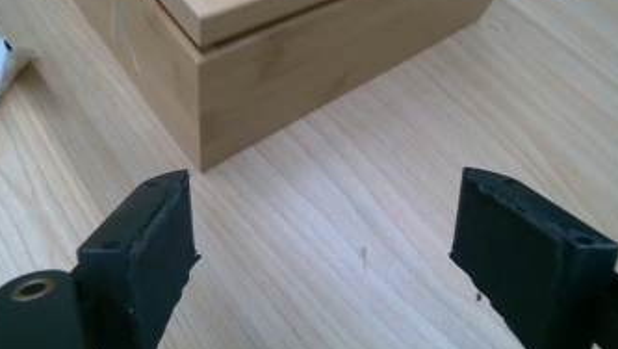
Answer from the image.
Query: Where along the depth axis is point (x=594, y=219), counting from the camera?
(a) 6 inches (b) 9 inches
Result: b
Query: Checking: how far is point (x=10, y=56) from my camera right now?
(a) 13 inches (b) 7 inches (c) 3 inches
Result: b
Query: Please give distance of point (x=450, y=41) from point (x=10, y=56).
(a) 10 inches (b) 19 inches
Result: a
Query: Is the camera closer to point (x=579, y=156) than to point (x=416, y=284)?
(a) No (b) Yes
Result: a
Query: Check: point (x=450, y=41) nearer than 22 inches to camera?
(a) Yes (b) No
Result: a
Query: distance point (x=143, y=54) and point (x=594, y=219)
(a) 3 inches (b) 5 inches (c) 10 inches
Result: c
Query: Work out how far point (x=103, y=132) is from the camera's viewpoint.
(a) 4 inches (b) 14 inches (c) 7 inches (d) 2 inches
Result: c
